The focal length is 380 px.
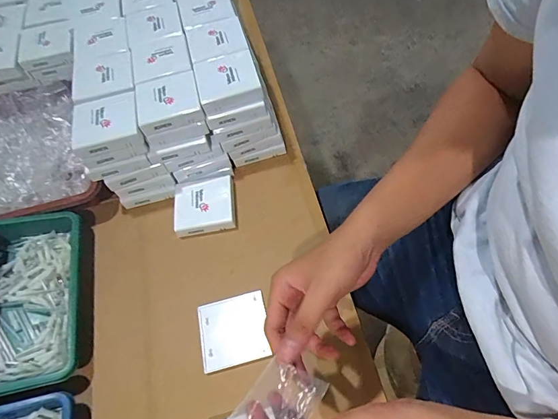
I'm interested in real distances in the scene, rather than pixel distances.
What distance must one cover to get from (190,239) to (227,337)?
157 mm

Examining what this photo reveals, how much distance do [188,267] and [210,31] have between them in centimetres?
35.7

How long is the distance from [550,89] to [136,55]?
53.9 centimetres

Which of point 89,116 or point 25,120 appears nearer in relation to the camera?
point 89,116

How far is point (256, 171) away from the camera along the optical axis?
0.615m

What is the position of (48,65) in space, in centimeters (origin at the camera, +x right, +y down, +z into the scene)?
(-37.0, -23.2, 66.0)

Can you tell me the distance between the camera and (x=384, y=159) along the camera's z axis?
151.2cm

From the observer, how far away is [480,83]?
39.9 cm

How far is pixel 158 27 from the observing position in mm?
619

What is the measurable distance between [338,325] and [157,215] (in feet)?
1.153

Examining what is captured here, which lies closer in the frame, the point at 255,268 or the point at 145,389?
the point at 145,389

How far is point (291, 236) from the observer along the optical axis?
0.554m

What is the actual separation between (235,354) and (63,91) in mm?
526

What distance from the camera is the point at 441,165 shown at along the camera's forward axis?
38.3cm

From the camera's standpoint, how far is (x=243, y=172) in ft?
2.014

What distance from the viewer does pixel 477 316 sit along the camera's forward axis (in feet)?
1.143

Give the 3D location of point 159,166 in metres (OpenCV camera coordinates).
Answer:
(-0.170, -0.061, 0.568)

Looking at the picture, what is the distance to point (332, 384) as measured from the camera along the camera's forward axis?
0.432 m

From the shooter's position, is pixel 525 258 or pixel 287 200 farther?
pixel 287 200

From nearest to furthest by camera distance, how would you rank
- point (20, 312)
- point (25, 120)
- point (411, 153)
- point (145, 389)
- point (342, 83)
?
point (411, 153)
point (145, 389)
point (20, 312)
point (25, 120)
point (342, 83)

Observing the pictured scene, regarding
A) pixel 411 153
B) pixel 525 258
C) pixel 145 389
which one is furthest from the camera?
pixel 145 389

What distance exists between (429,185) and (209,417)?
36.5cm

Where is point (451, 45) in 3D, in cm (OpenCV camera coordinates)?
(84.0, -79.4, 179.8)
